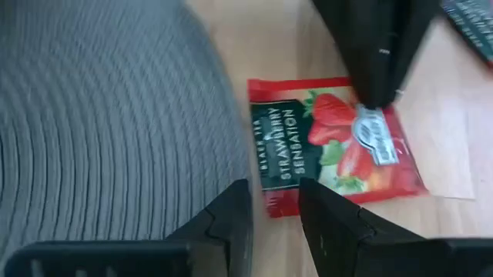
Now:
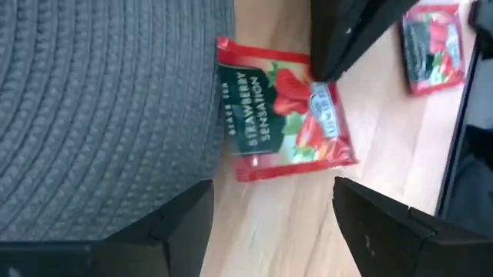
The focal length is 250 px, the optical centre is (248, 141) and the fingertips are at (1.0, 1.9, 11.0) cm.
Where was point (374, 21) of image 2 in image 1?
[410, 32]
